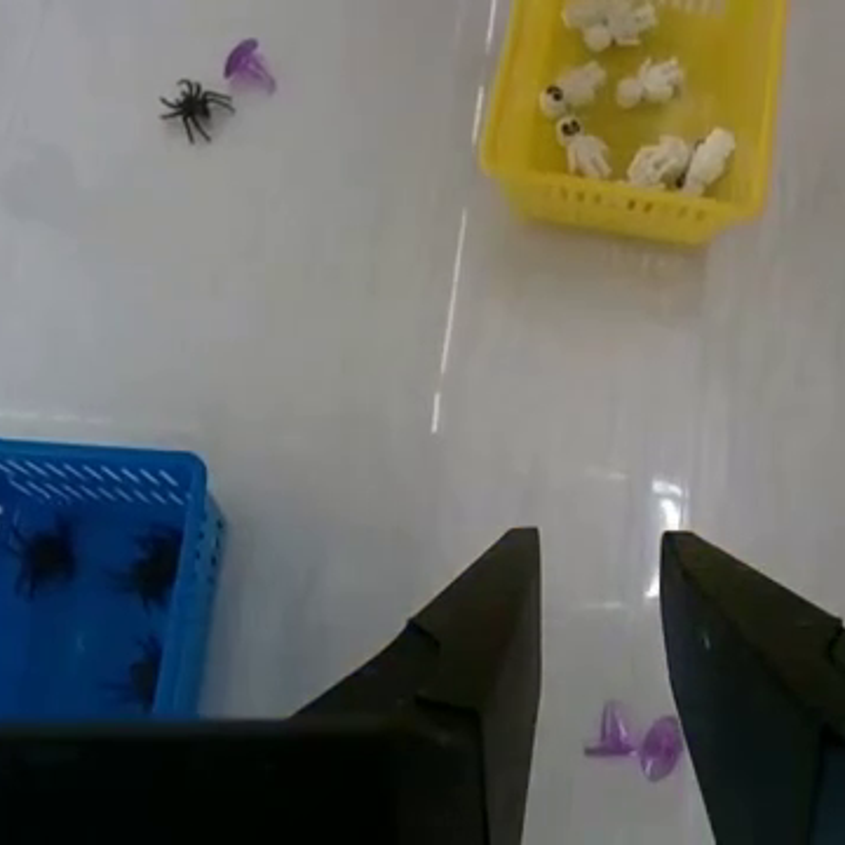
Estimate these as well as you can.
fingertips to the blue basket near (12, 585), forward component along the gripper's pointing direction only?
164 mm.
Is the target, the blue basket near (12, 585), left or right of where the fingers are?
Left.
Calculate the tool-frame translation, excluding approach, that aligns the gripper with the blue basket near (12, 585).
Left 220 mm; down 106 mm.
